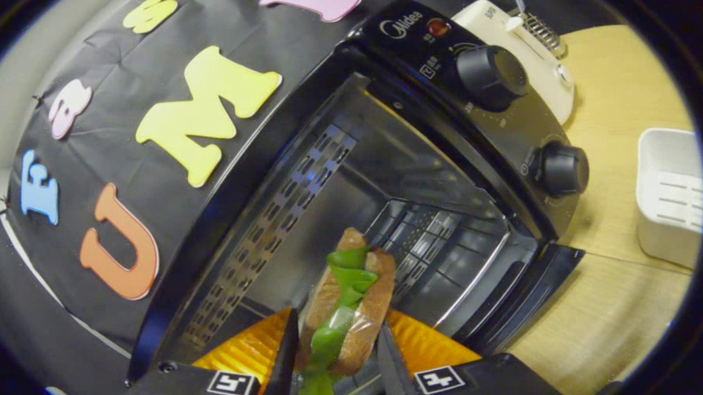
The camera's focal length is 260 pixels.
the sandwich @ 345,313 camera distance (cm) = 10.3
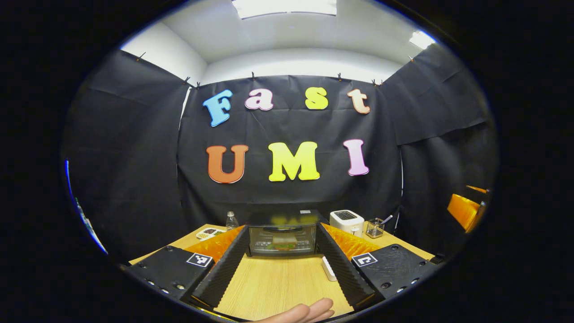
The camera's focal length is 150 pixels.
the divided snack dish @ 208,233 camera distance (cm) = 62.8
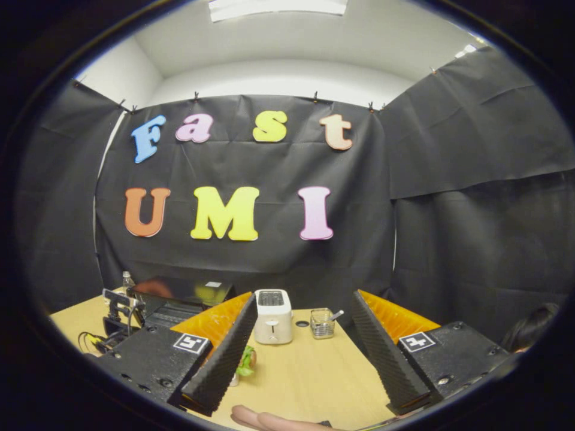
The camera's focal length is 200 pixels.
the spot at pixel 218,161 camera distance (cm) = 96.5
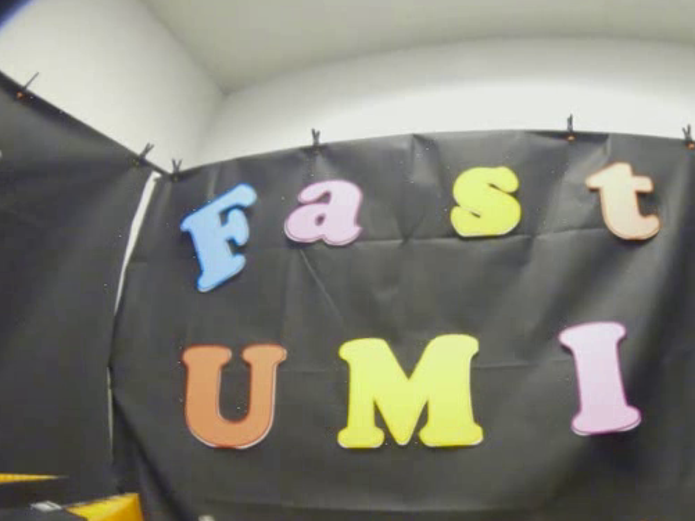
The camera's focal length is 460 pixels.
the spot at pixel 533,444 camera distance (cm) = 85.9
